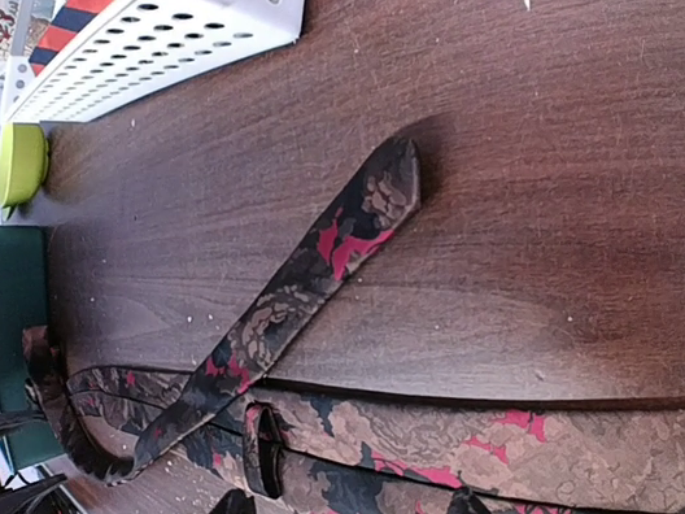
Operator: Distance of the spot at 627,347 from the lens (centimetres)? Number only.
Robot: 11
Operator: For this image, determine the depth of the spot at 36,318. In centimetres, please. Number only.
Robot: 41
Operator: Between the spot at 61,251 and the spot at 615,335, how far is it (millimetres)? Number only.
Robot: 465
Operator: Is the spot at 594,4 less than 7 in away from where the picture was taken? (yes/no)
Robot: yes
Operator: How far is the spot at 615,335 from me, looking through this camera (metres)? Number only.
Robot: 0.12
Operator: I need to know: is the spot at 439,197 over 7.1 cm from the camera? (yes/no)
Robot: yes
